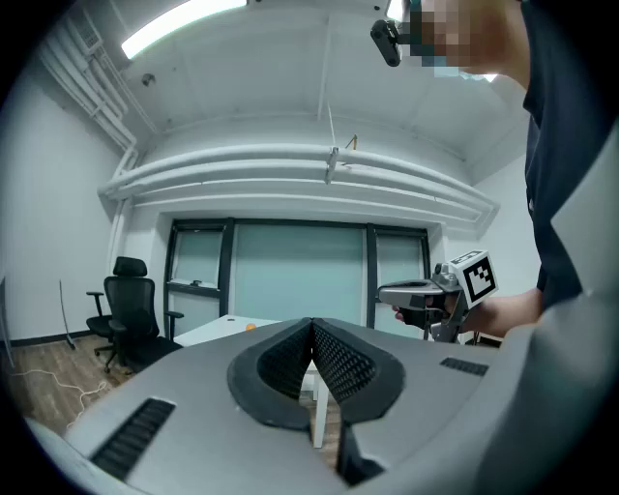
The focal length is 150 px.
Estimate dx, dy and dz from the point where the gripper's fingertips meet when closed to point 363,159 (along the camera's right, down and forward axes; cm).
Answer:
(39.5, -73.3, 89.8)

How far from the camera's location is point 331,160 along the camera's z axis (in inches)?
40.18

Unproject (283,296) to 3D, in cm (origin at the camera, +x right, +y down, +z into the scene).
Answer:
(-31.8, 58.3, 161.9)

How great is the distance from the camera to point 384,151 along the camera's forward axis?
1.609 meters

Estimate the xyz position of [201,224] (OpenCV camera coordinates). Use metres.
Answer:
(-1.432, -0.277, 1.637)

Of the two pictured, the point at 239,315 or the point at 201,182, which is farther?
the point at 239,315

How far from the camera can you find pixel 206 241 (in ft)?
5.468

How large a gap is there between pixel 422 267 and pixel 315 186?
5.989 ft

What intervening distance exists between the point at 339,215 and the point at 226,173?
1.204 meters

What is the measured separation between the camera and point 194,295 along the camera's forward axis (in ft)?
5.011

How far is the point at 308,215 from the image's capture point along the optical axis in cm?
158.4

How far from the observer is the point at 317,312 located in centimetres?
160.6

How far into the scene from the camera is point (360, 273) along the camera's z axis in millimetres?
1719

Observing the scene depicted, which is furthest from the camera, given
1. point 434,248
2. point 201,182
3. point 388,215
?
point 434,248

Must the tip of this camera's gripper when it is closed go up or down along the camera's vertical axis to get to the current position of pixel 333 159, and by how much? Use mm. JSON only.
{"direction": "up", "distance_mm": 703}

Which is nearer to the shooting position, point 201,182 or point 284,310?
point 201,182

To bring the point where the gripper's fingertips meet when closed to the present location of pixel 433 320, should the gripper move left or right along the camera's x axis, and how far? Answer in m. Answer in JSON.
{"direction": "right", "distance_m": 0.200}

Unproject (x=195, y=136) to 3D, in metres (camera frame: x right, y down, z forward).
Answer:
(-1.673, -1.586, 1.486)

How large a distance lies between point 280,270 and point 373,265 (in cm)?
110.8

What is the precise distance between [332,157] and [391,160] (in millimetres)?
504

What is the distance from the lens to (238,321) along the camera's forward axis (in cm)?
105.2

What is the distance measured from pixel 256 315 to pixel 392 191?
208.8 cm

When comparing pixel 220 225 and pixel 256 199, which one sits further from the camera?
pixel 220 225

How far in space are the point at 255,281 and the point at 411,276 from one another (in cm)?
202.6

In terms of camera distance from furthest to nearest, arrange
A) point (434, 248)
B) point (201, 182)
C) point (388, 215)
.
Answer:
point (434, 248) > point (388, 215) > point (201, 182)

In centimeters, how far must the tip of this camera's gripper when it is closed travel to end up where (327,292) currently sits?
163.2

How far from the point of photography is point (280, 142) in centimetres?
151.6
